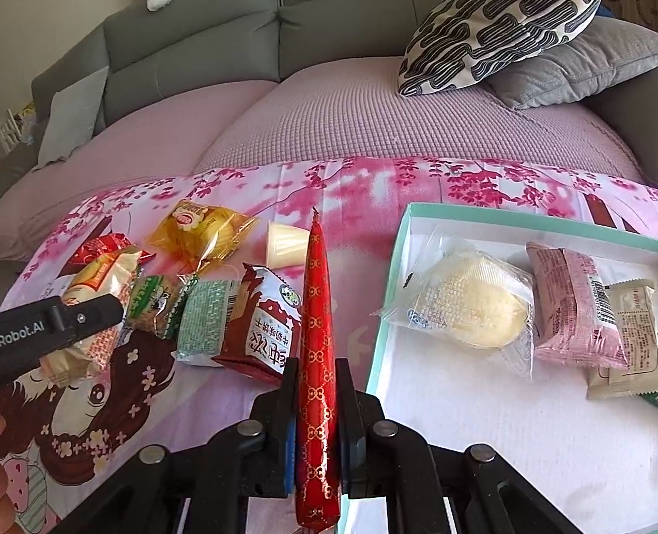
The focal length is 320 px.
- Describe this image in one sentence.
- A black gripper holds a long red wrapped item over a pink floral cloth with assorted packaged snacks, beside a shallow box with more packets and in front of a sofa.
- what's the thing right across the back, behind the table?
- a sofa with cushions
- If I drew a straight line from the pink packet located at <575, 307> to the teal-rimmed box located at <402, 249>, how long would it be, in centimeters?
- 11.8cm
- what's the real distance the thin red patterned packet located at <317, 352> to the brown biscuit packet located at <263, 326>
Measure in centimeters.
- 8.2cm
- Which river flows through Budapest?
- The Danube flows through Budapest.
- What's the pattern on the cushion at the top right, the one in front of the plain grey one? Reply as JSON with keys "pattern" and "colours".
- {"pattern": "bold rounded shapes with lines", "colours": ["black", "cream"]}
